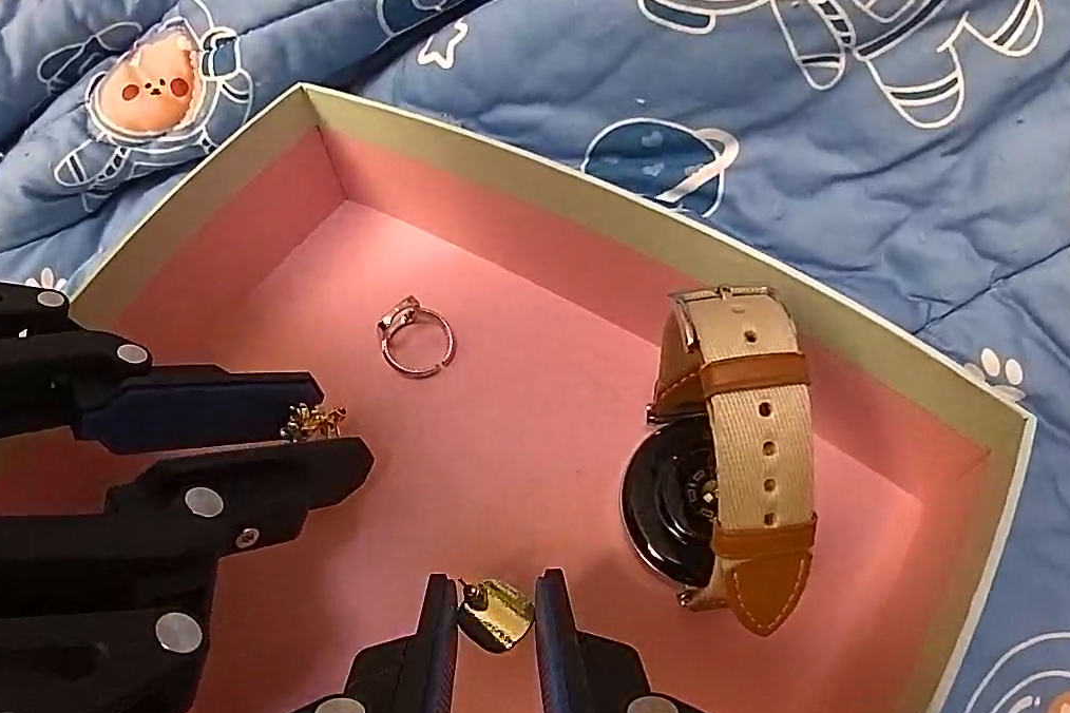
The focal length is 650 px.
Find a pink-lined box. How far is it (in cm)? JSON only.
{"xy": [997, 494], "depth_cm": 9.3}
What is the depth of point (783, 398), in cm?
9.3
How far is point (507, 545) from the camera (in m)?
0.15
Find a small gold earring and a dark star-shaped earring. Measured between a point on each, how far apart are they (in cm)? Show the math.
Small gold earring: pixel (497, 614), depth: about 13.1 cm
Dark star-shaped earring: pixel (317, 423), depth: about 15.1 cm
Gap across the image: about 5.9 cm
Depth gap = 15.1 - 13.1 = 2.0 cm
Straight-line distance = sqrt(gap across the image^2 + depth gap^2) = sqrt(5.9^2 + 2.0^2) = 6.2 cm
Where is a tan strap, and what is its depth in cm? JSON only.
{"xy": [723, 474], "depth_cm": 9.6}
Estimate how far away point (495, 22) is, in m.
0.17
